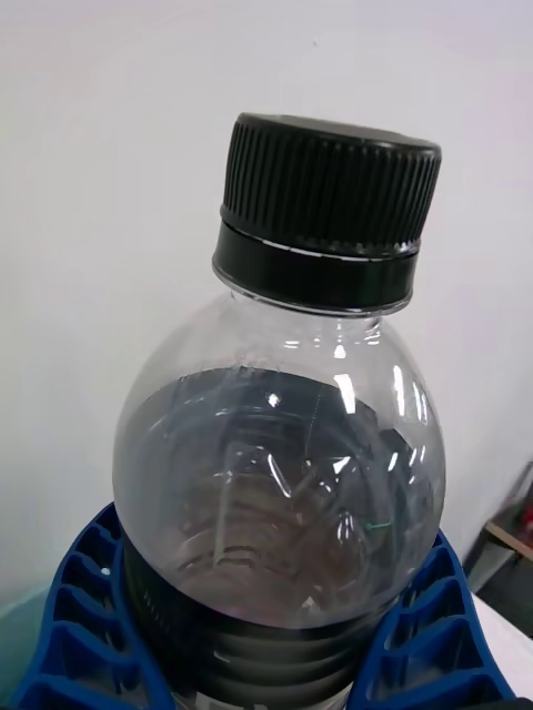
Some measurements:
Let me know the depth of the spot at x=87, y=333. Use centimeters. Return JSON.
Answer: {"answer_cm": 22.8}
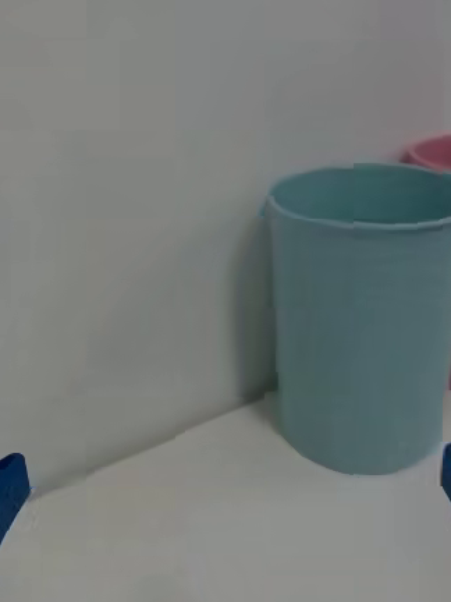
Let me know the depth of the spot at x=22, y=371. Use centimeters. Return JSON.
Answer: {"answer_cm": 42.7}
